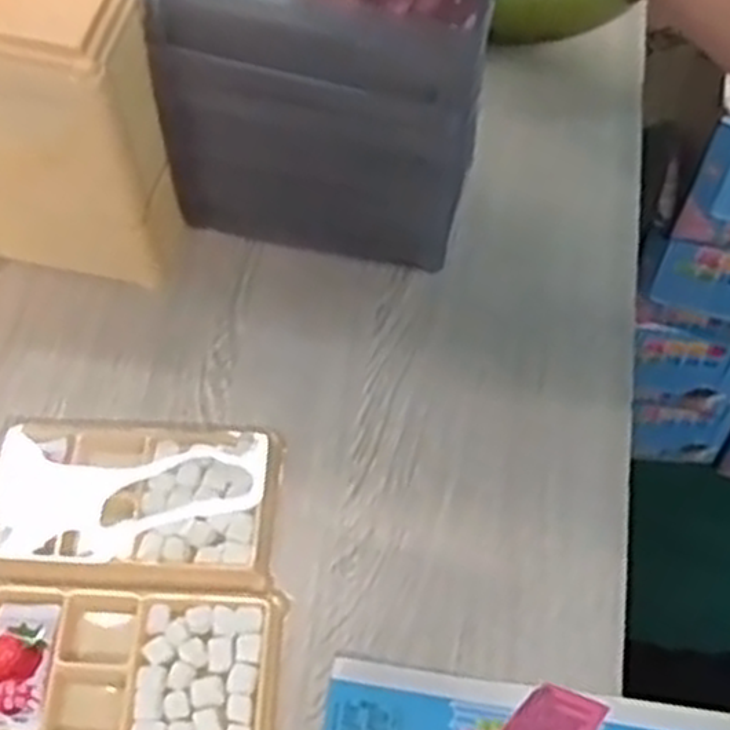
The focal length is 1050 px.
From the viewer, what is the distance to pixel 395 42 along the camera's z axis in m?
0.443

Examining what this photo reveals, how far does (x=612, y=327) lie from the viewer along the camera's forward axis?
53.7 cm

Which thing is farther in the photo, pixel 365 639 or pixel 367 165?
pixel 367 165

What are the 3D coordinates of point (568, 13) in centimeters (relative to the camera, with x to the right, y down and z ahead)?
(11.2, -19.5, 61.1)

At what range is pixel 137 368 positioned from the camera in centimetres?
54.0

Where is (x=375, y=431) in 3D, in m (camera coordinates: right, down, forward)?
(0.005, 0.032, 0.511)

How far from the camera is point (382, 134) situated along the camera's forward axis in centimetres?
48.3

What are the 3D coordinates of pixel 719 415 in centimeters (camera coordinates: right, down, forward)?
(37.6, 5.5, 114.9)

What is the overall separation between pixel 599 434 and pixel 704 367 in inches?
22.94

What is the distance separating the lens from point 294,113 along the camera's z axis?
485mm

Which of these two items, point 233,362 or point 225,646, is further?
point 233,362

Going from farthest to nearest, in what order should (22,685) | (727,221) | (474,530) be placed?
(727,221) → (474,530) → (22,685)

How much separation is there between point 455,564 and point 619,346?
0.141m

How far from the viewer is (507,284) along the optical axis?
56.0cm

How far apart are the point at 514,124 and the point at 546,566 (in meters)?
0.264

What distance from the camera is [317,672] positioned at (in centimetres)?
44.7

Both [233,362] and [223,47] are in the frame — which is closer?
[223,47]

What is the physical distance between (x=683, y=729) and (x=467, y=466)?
14.7 centimetres

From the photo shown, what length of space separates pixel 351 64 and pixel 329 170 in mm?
64

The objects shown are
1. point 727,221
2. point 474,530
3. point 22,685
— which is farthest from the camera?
point 727,221

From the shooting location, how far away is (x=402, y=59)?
1.472 ft

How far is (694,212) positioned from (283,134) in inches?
18.31

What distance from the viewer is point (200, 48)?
18.38 inches
